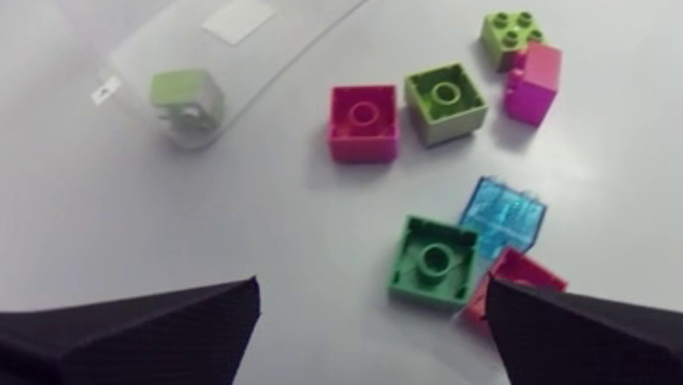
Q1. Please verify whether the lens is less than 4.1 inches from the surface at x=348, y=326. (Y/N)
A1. N

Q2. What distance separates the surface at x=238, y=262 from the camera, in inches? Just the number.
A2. 7.5

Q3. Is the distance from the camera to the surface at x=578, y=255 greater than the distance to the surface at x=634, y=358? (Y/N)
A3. Y

